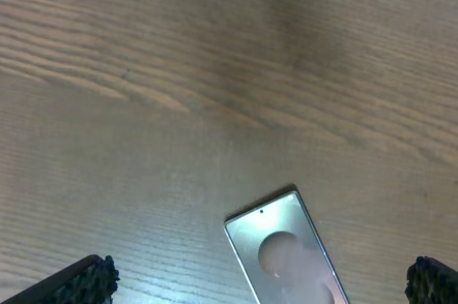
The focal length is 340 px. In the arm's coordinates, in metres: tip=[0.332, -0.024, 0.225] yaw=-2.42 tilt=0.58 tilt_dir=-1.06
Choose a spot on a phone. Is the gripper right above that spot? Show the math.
Phone: at (286, 250)
Going straight down, the gripper lands at: (227, 217)
Error right in the picture ≈ 0.057 m
Error up in the picture ≈ -0.032 m
Picture right, in the arm's axes = (cos(yaw), sin(yaw)) = (cos(-2.42), sin(-2.42)) = (-0.751, -0.661)
Picture up, in the arm's axes = (-sin(yaw), cos(yaw)) = (0.661, -0.751)
Move = error right × picture right + error up × picture up = 0.057 × (-0.751, -0.661) + (-0.032) × (0.661, -0.751) = (-0.064, -0.014) m
New position = tip + move = (0.332, -0.024) + (-0.064, -0.014) = (0.268, -0.038) m
Length of the move = √((-0.064)² + (-0.014)²) = 0.066 m
Lined up (within 0.02 m)? 0.066 ≥ 0.02, so no
